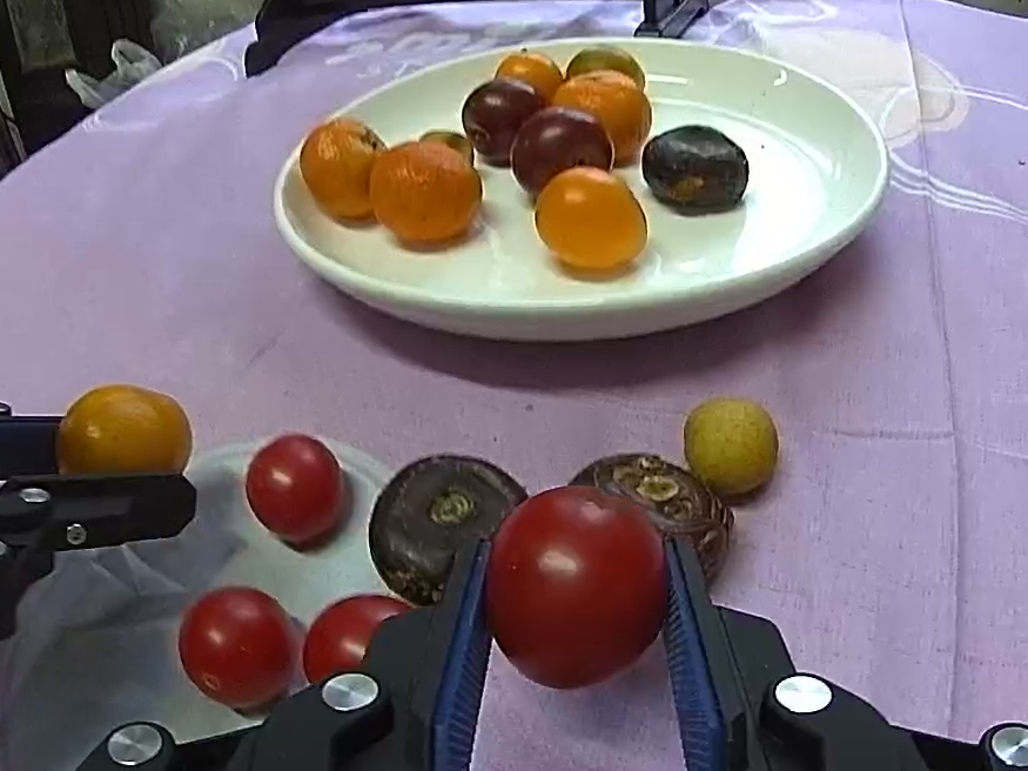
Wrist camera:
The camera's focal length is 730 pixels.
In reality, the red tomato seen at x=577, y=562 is 0.026m wide.
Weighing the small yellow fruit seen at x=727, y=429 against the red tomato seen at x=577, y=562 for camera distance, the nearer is the red tomato.
